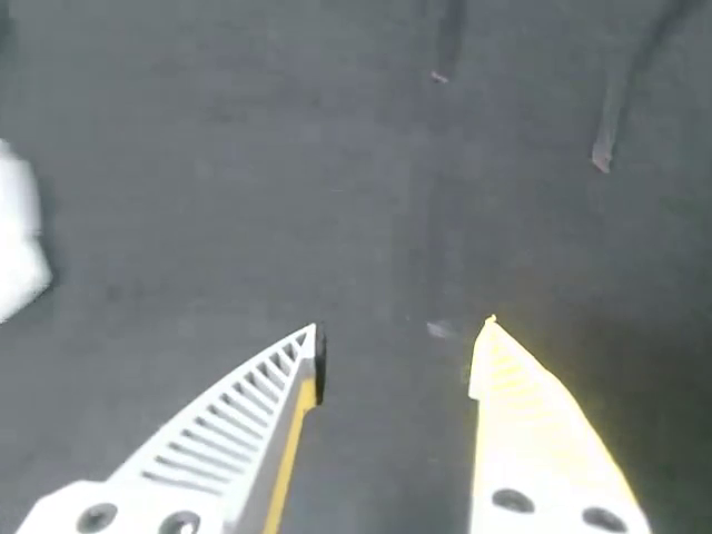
What's the distance from my viewpoint to the spot at pixel <204, 127>? Use a full sentence.
Answer:
From the lens, the spot at pixel <204, 127> is about 24.5 cm away.
quick q: the spot at pixel <534, 514> under 10 cm from the cam? Yes or no?
Answer:
yes
Say the depth of the spot at pixel <523, 292>. Use a full sentence.
Answer:
The camera depth at the spot at pixel <523, 292> is 19.5 cm.
please estimate depth for the spot at pixel <278, 204>
Use a full sentence.
Answer:
Looking through the camera, the spot at pixel <278, 204> is about 22.7 cm away.
Find the depth of the spot at pixel <128, 58>. Use a full sentence.
Answer:
The camera sees the spot at pixel <128, 58> at a depth of 26.6 cm.
